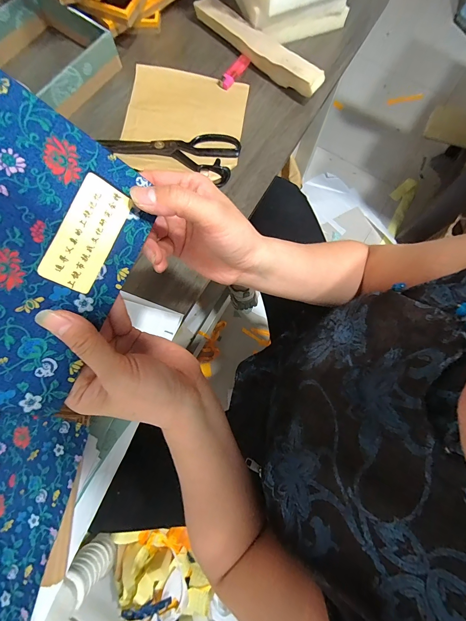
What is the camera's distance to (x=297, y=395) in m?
0.305

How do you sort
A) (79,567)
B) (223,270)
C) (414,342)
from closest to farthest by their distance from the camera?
(414,342) < (223,270) < (79,567)

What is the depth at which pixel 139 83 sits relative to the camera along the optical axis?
0.514m

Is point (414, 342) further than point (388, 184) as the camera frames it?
No

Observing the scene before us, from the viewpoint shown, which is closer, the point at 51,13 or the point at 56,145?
the point at 56,145

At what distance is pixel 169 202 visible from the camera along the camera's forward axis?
19.5 centimetres

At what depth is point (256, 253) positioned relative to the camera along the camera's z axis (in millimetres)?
251

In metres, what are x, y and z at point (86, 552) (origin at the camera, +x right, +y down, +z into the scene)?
(-0.341, 0.563, 0.670)

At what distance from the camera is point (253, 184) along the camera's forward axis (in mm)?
483

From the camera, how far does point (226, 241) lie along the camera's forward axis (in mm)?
224

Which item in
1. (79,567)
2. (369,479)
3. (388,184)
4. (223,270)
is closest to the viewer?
(369,479)

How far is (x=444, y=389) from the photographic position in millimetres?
189

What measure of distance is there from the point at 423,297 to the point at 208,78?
540 millimetres

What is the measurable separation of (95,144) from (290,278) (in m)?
0.204

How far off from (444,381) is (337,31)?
2.285 ft

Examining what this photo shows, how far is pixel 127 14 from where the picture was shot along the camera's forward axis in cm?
48.2

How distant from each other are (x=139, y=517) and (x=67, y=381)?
397mm

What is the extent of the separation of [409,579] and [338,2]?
0.794m

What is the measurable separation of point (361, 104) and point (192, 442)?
1746 mm

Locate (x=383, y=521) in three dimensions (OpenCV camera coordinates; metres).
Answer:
(0.094, 0.132, 0.180)

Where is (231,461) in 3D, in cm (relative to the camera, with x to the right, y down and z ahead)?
(-0.2, 14.3, 27.2)

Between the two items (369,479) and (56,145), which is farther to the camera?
(369,479)

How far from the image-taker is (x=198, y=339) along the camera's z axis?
97.7 cm
